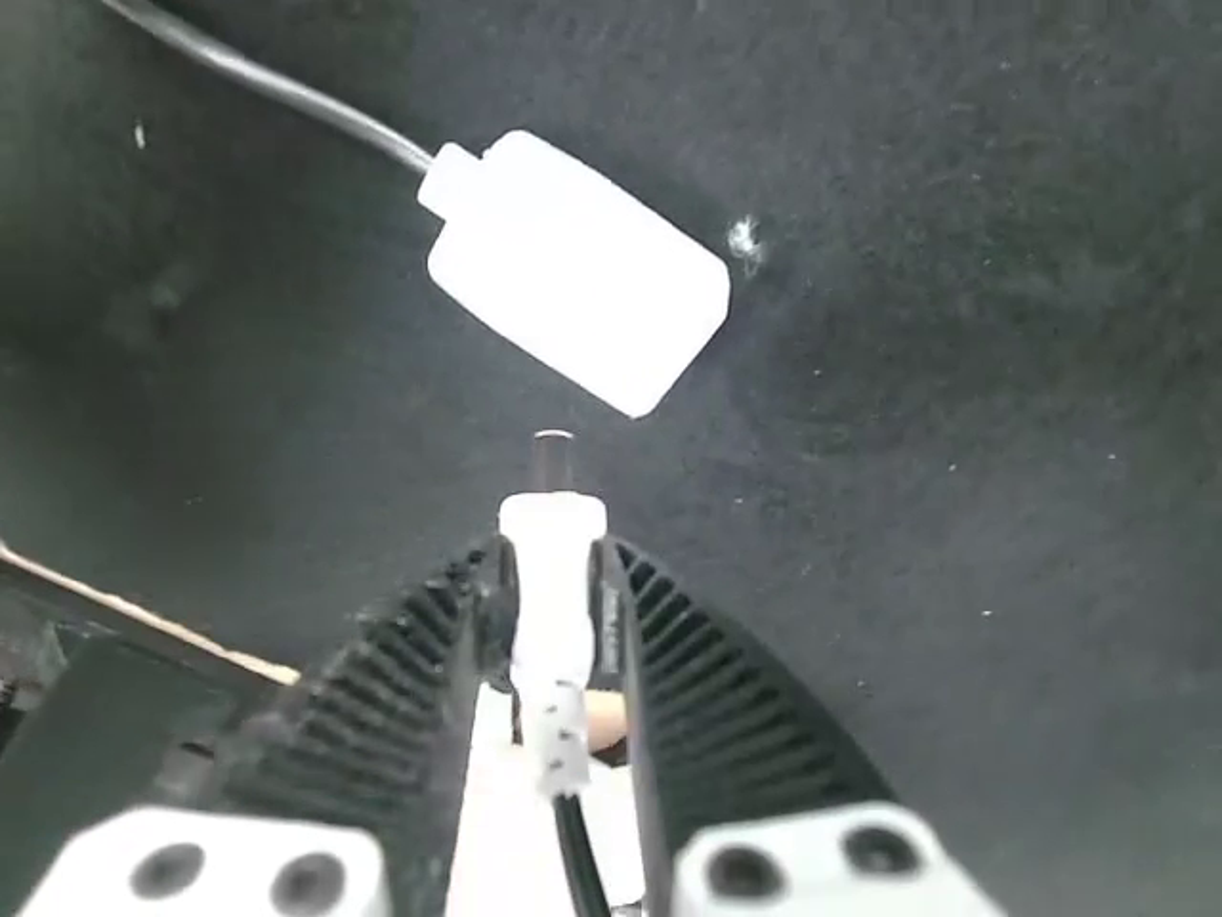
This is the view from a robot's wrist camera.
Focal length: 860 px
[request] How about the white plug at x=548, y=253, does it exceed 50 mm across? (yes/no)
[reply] no
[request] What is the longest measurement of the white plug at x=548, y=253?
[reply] 57 mm
